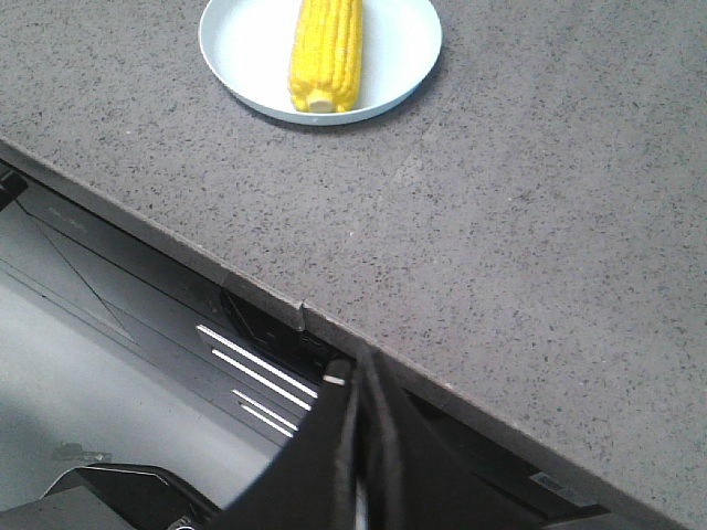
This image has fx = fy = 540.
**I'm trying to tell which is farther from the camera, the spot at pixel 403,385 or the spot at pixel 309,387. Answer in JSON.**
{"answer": "spot at pixel 309,387"}

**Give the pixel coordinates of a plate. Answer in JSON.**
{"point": [238, 45]}

